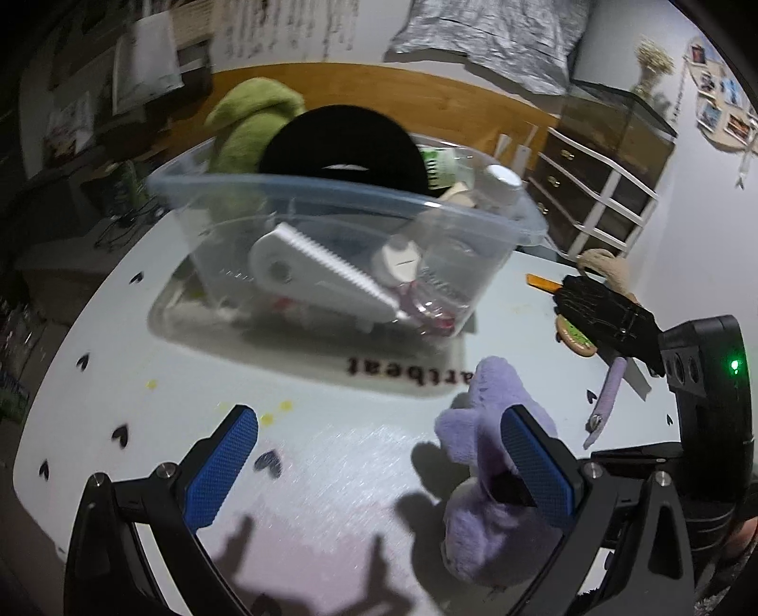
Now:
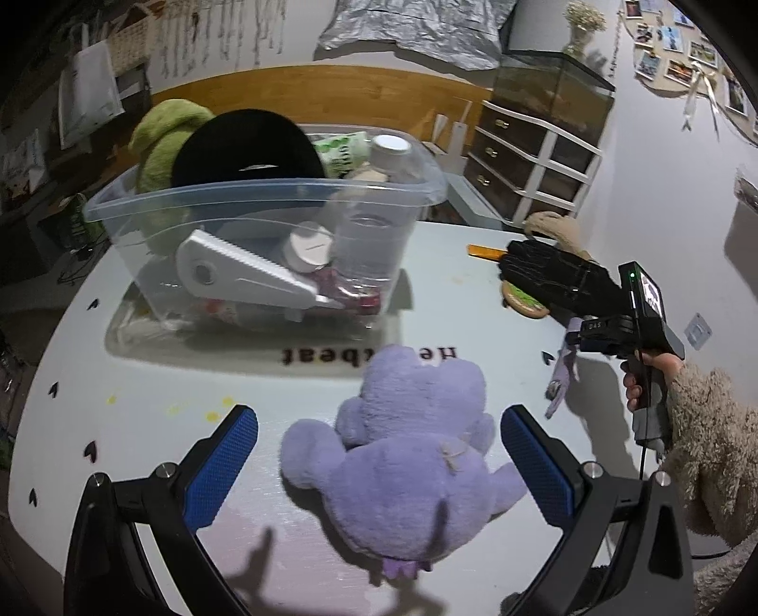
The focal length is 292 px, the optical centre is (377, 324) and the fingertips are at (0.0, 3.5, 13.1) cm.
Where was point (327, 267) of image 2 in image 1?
[410, 283]
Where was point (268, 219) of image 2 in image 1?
[360, 226]
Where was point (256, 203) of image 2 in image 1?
[348, 207]
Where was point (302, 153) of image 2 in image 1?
[406, 164]
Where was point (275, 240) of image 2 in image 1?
[363, 248]
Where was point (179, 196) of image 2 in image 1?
[265, 185]
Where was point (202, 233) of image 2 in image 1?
[287, 228]
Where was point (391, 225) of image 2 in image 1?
[482, 254]
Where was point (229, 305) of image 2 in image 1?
[300, 306]
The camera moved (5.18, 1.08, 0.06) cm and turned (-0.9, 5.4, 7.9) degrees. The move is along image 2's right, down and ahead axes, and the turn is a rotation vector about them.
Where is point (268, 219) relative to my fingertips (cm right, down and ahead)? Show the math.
In image 1: (360, 226)
Lens distortion: too large to triangulate
Depth by eye ≈ 22.7 cm
Right of the camera ≈ -9.3 cm
Down from the camera ≈ -9.0 cm
From the fingertips = (right, down, depth) - fingertips = (-9.3, -9.0, 22.7) - (0.0, 3.5, 13.1) = (-9.3, -12.5, 9.6) cm
Would the fingertips close on that exact spot? no
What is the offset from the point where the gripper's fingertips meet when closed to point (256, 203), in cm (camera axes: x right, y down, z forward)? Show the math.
In image 1: (348, 207)
Lens distortion: too large to triangulate
Depth by eye ≈ 20.8 cm
Right of the camera ≈ -9.8 cm
Down from the camera ≈ -9.8 cm
From the fingertips = (right, down, depth) - fingertips = (-9.8, -9.8, 20.8) - (0.0, 3.5, 13.1) = (-9.8, -13.3, 7.7) cm
Would the fingertips close on that exact spot? no
